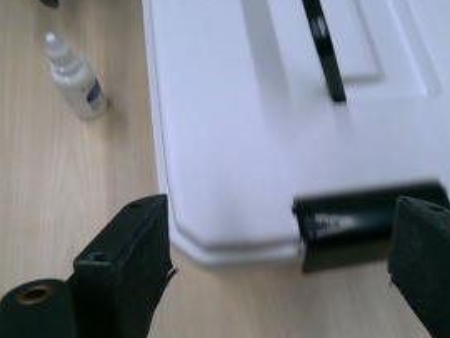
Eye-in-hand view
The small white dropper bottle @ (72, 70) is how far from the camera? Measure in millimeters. Around 270 mm.
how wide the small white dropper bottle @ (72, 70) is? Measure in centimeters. Roughly 2.6 cm.
